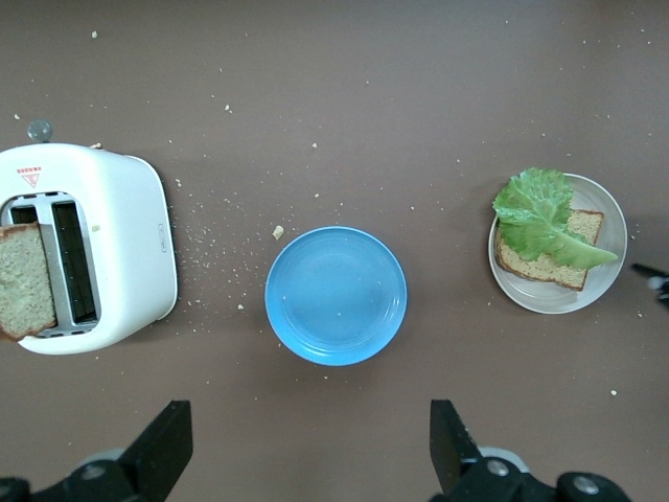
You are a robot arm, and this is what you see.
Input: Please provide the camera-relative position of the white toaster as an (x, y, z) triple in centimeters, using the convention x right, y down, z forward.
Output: -24.6, -5.5, 41.0
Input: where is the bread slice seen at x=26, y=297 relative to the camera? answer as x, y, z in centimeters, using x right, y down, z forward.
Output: -30.3, 4.1, 39.0
